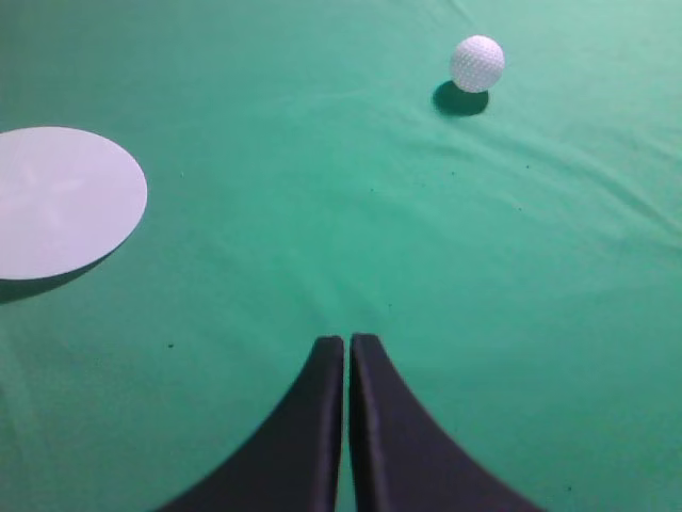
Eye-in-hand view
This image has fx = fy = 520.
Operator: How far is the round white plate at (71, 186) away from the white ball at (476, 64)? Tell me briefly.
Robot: Best guess: 285 millimeters.
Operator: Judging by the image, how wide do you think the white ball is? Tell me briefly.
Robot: Around 38 millimeters across.
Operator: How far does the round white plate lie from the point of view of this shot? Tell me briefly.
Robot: The depth is 324 millimeters.
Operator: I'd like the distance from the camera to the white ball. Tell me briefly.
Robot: Approximately 381 millimeters.
